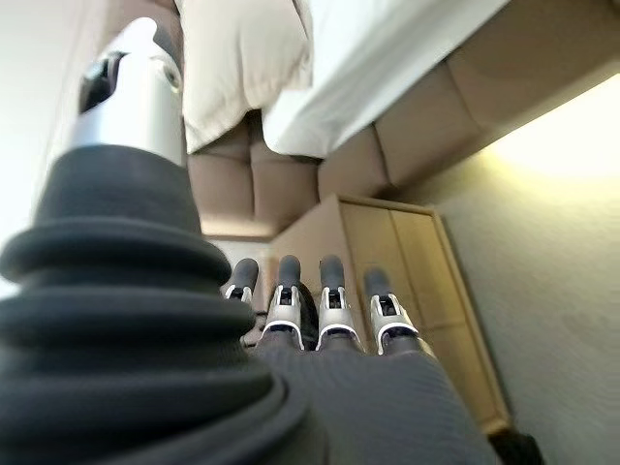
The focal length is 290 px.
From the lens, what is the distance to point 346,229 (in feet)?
1.763

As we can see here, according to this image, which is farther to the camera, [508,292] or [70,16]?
[70,16]

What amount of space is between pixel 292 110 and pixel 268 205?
24.9 centimetres

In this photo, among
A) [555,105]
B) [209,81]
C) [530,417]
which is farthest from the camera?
[209,81]

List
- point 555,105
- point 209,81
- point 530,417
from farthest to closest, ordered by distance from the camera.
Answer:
1. point 209,81
2. point 530,417
3. point 555,105

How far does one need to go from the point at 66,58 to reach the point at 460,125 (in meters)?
1.016

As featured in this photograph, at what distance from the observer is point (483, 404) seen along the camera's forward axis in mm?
550

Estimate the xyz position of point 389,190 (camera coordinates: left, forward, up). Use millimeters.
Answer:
(-255, 689, 111)

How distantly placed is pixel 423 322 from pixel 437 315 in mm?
46

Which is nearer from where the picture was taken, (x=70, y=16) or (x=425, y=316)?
(x=425, y=316)

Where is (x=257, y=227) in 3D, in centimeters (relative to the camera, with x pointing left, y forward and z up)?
(7.6, 84.3, 2.8)

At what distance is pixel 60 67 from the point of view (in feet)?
2.615

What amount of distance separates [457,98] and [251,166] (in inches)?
19.71

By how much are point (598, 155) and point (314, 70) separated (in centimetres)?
55.5

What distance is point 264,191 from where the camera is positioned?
797 millimetres

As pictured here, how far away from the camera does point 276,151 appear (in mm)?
818

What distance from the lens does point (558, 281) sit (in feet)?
1.778

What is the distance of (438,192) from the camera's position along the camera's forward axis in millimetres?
732

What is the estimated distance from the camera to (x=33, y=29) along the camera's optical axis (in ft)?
2.591

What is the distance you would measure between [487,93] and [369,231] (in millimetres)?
307

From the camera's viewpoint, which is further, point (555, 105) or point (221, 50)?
point (221, 50)

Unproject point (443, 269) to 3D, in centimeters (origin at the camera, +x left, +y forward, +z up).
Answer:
(-34.6, 62.6, -7.1)

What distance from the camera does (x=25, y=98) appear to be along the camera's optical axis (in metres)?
0.754
